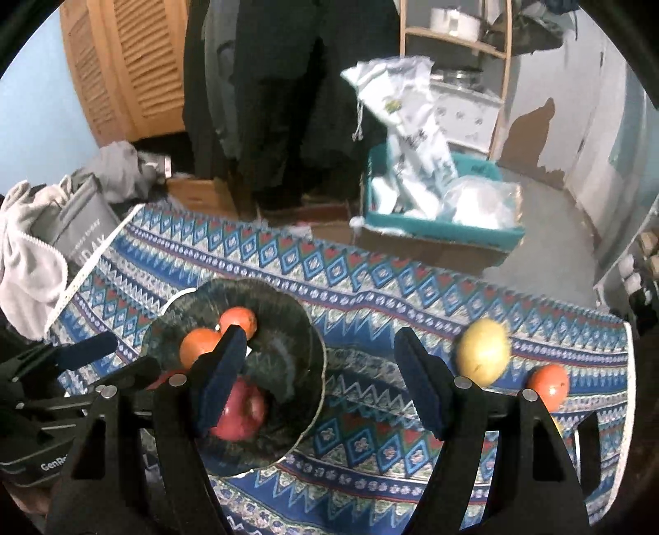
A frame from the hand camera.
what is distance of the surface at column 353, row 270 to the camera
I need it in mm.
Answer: approx. 349 mm
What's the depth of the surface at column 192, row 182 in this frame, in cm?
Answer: approx. 80.4 cm
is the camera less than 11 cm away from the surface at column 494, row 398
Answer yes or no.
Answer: yes
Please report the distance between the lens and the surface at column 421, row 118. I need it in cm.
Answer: approx. 45.9 cm
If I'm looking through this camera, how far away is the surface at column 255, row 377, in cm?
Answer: approx. 27.9 cm
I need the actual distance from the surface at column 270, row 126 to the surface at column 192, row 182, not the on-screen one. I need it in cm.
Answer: approx. 49.1 cm
